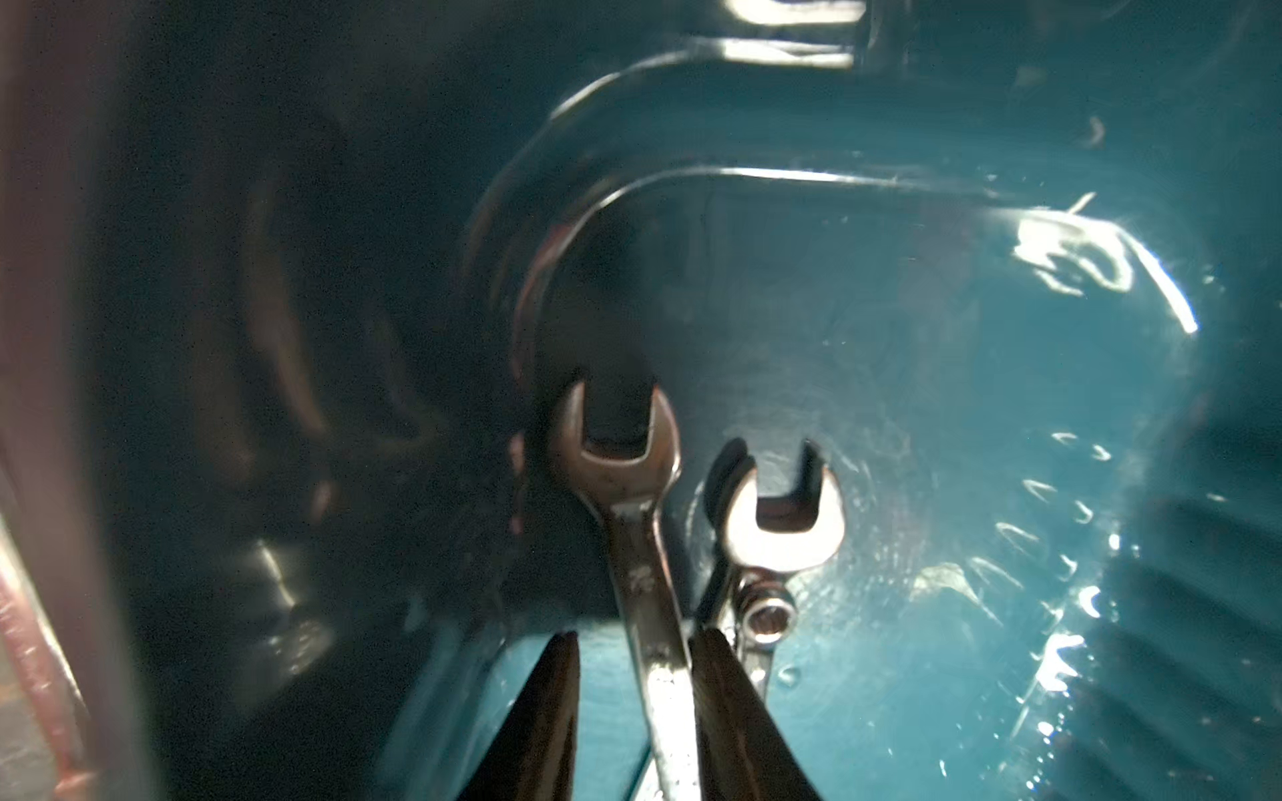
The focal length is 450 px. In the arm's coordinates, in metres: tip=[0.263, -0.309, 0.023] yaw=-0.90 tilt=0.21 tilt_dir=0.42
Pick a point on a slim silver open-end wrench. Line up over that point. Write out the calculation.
Slim silver open-end wrench: pixel (621, 488)
Where the gripper would land: (637, 639)
Error right in the image ~ -0.002 m
Error up in the image ~ 0.034 m
Image right, in the arm's axes = (cos(yaw), sin(yaw)) = (cos(-0.90), sin(-0.90)) = (0.622, -0.783)
Image up, in the arm's axes = (-sin(yaw), cos(yaw)) = (0.783, 0.622)
Move = error right * image right + error up * image up = -0.002 * (0.622, -0.783) + 0.034 * (0.783, 0.622) = (0.025, 0.023) m
Goal = tip + move = (0.263, -0.309) + (0.025, 0.023) = (0.288, -0.286) m
Length of the move = sqrt(0.025**2 + 0.023**2) = 0.034 m
Already lined up (within 0.02 m)? 0.034 >= 0.02, so no
